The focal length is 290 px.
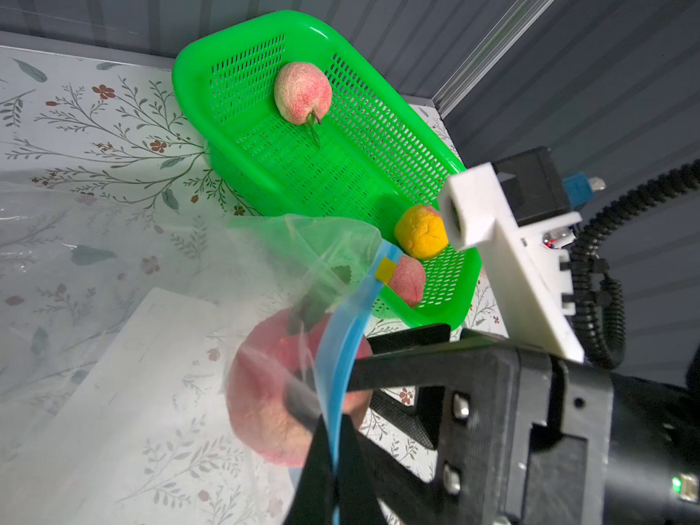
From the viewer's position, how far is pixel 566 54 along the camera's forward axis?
1.749 feet

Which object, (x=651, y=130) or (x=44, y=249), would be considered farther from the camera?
(x=651, y=130)

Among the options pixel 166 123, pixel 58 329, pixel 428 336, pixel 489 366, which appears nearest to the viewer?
pixel 489 366

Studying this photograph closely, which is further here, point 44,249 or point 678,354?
point 678,354

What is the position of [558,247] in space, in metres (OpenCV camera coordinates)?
(0.079, -0.005, 0.115)

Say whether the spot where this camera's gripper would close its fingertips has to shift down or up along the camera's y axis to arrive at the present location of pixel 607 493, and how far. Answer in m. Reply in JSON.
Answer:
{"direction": "down", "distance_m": 0.020}

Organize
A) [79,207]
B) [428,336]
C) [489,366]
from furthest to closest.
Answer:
[79,207], [428,336], [489,366]

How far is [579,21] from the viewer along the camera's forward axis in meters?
0.512

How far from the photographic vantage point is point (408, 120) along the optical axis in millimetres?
414

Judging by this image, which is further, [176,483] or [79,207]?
[79,207]

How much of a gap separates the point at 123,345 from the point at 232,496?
0.151 meters

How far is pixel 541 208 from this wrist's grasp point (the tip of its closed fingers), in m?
0.105

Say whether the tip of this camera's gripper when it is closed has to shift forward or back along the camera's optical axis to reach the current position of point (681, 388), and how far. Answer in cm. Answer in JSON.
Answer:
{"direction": "forward", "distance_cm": 2.8}

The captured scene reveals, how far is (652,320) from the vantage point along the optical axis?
0.509 metres

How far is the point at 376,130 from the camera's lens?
1.432 feet

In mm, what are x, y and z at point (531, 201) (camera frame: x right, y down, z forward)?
(69, -22, 115)

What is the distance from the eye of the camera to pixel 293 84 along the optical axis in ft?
1.176

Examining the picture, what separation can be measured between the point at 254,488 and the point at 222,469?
33 millimetres

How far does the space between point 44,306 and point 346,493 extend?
0.956ft

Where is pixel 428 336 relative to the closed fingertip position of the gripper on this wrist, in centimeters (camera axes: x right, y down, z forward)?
(4.7, -1.2, 7.1)

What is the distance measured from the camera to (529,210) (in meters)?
0.115

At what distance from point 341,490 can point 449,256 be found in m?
0.372

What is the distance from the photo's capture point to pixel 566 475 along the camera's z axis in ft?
0.277

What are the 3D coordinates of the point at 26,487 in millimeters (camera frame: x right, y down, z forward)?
(-219, 142, 190)

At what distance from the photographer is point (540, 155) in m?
0.117

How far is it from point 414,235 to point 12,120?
0.421 meters
